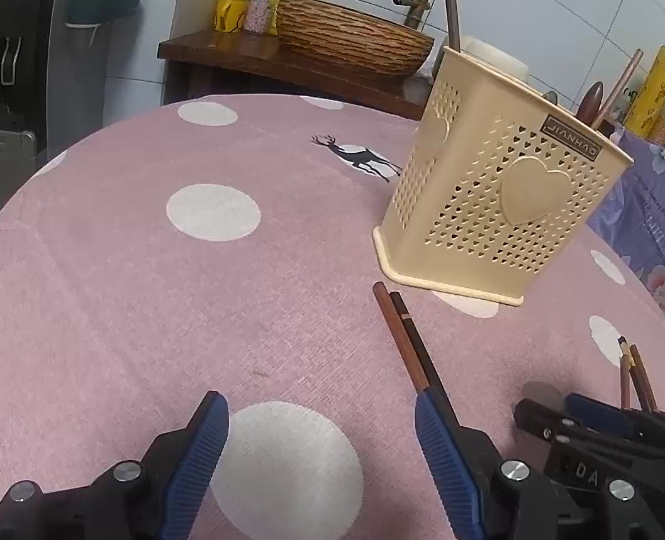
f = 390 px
### When you look at this photo, can you tell me which of the two, the wicker basket at (x=352, y=31) or the holder at (x=499, y=202), is positioned farther away from the camera that took it?
wicker basket

### Taking 40 centimeters as the threshold, is the spot at pixel (x=606, y=211) beyond it from the camera?
Yes

### I'm wondering how far the spot at pixel (x=270, y=398) is from the holder at (x=499, y=202). Measure in centimetres. Digits only.
17.8

### In this picture, how far from the camera is the spot at pixel (x=414, y=463) (centimetres)? Digits only.
16.8

### Please estimate how far the wicker basket at (x=352, y=31) lies from the spot at pixel (x=487, y=82). Measure in centimetres. Digits only.
64.1

### From where this photo was taken, how far away is the spot at pixel (x=270, y=398) (centimetres)? Digits only.
17.3

### Which object has the greater depth, the spot at pixel (x=335, y=183) or the spot at pixel (x=487, y=82)?
spot at pixel (x=335, y=183)

### How far into the scene is the spot at pixel (x=18, y=427), counting from the camera (centimetres)? Digits only.
11.6

